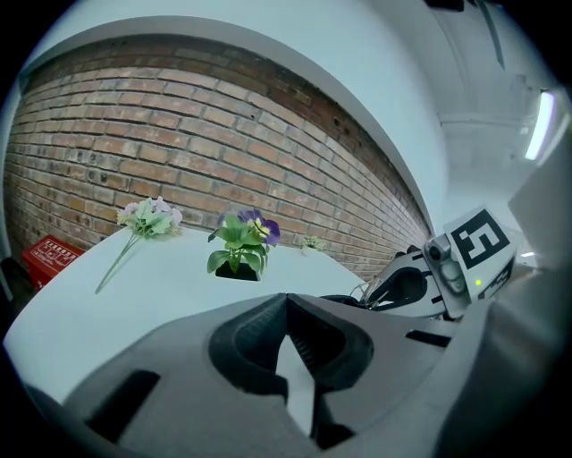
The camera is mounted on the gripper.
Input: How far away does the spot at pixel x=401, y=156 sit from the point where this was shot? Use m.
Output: 0.585 metres
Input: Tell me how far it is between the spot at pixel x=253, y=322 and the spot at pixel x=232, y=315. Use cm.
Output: 1.3 centimetres
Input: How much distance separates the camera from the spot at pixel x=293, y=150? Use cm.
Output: 48.8 centimetres
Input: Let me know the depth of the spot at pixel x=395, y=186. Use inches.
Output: 34.0 inches
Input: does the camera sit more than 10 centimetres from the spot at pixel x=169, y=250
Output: Yes
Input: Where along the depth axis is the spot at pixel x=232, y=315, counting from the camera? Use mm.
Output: 68 millimetres
